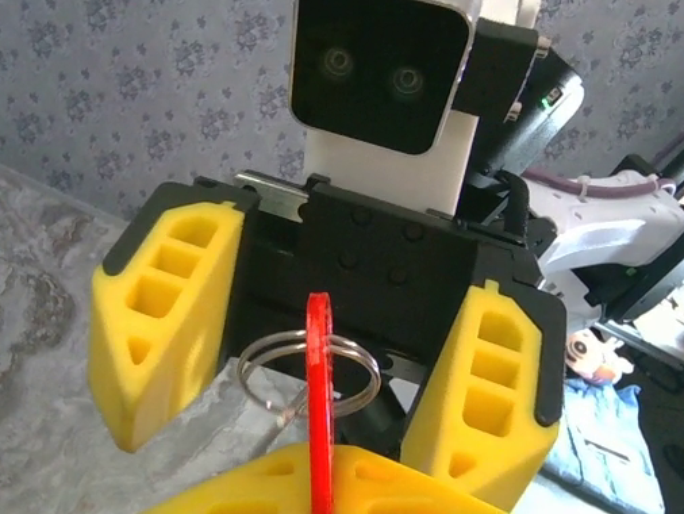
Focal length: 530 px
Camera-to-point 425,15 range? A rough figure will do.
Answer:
13 centimeters
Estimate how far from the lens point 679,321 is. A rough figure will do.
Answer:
130 centimeters
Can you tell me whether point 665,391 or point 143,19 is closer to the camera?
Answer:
point 143,19
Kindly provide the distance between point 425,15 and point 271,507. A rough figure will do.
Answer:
11 centimeters
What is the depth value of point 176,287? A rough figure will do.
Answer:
12 centimeters
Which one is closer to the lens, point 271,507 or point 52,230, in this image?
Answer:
point 271,507
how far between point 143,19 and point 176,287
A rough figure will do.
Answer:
63 centimeters
